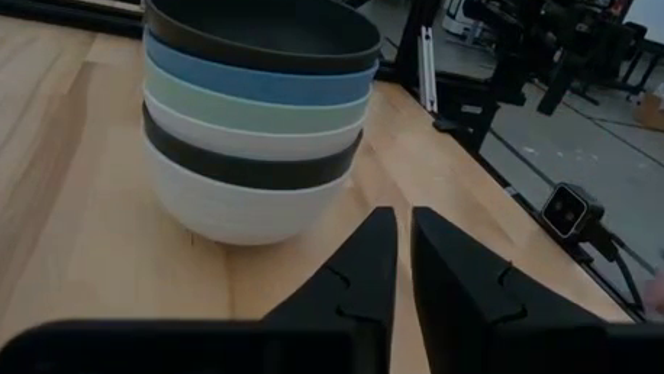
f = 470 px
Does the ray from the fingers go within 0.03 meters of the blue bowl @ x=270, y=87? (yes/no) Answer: No.
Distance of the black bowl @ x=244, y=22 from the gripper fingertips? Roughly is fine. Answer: Roughly 0.29 meters.
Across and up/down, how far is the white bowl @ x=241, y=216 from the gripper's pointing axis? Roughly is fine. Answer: Left 0.09 meters, down 0.08 meters.
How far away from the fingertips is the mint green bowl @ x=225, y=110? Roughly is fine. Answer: Roughly 0.18 meters.
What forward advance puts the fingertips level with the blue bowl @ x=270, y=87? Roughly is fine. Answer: Roughly 0.15 meters.
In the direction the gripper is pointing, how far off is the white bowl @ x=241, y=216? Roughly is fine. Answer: Roughly 0.16 meters.
